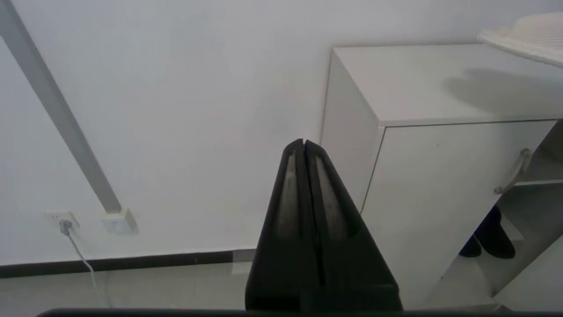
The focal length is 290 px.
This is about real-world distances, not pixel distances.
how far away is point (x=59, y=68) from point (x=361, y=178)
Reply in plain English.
I'd say 23.0 in.
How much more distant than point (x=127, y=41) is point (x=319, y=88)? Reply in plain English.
Approximately 3.5 in.
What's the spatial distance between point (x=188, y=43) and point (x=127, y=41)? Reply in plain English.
I'd say 4.2 in.
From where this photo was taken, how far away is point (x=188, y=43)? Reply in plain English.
Somewhere near 20.9 in.
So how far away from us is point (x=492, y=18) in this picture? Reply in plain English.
21.9 in, roughly.
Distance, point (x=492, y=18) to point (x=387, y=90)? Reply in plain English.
roughly 13.9 in
